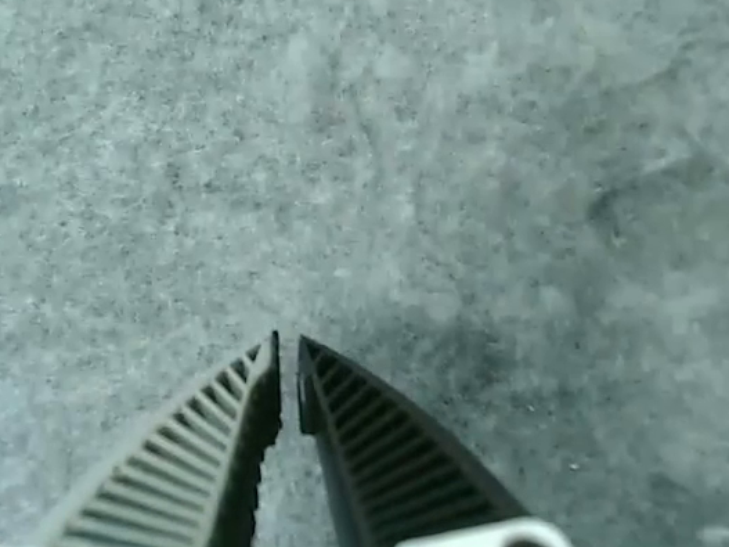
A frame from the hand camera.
Is the spot at x=457, y=359 in excess of 20 centimetres from the lens? Return a boolean.
False
how far is it the spot at x=50, y=21 to the spot at x=457, y=359
Around 14 centimetres.
please estimate depth for the spot at x=545, y=464
Around 15 centimetres.
depth of the spot at x=632, y=190
Around 16 centimetres.
Verify: the spot at x=50, y=21 has smaller depth from the camera than the spot at x=513, y=434. Return a boolean.
False
Distance of the spot at x=711, y=227 from the lens?
Around 16 centimetres.
Judging from the image, how far is the spot at x=711, y=227 from the spot at x=545, y=464?
Around 7 centimetres.
